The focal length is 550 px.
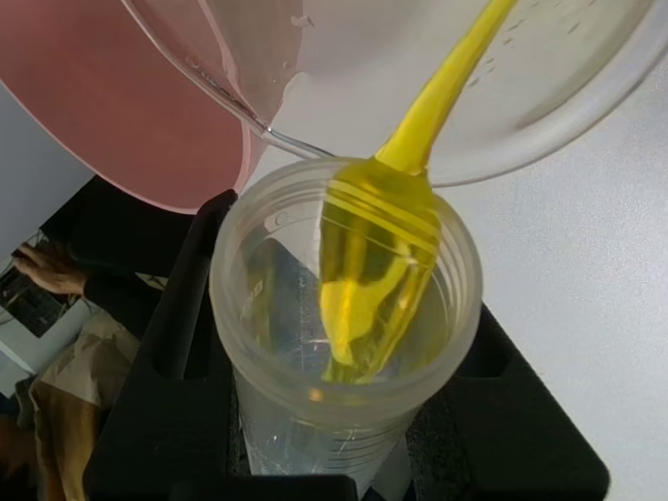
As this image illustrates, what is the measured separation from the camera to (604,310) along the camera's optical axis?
24.8 centimetres

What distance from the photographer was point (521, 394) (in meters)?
0.079

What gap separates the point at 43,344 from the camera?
2141 mm

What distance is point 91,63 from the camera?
0.229m

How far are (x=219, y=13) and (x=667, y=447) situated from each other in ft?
0.991

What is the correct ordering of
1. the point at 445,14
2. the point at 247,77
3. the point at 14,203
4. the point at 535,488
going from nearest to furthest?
1. the point at 535,488
2. the point at 247,77
3. the point at 445,14
4. the point at 14,203

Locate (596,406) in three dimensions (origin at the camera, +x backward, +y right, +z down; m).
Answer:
(-0.307, 0.136, 0.081)

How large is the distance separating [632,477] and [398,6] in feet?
0.988

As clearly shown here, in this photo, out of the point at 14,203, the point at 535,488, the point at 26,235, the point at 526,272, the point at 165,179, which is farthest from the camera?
the point at 26,235

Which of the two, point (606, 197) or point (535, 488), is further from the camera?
point (606, 197)

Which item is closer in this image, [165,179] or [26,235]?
[165,179]

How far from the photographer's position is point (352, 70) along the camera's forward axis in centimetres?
22.4

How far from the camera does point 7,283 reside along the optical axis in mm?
2098

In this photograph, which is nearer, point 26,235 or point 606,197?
point 606,197

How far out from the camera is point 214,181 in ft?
0.689

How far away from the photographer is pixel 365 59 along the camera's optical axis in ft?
0.709

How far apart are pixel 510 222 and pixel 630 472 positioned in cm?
19.4

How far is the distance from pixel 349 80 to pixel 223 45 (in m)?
0.109

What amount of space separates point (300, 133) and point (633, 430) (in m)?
0.230

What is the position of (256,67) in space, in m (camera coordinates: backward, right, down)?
(-0.141, -0.021, -0.048)

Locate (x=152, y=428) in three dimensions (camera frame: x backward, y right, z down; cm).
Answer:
(-6.9, -2.3, 2.3)

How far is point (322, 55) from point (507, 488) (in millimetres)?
195

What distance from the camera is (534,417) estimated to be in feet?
0.249
